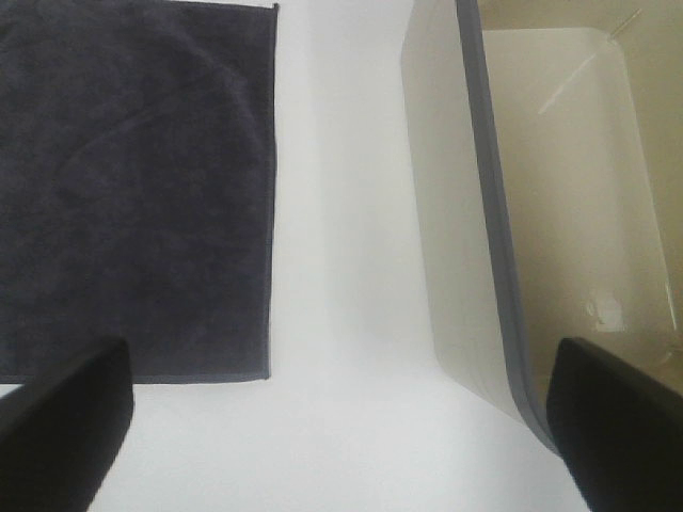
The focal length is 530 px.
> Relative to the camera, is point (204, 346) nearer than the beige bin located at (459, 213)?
no
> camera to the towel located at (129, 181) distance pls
The camera sees the towel located at (129, 181) at a depth of 458 mm.
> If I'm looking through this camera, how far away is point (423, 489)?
The camera is separated from point (423, 489) by 435 mm.
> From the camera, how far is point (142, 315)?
Relative to the camera, point (142, 315) sits at a depth of 439 mm.
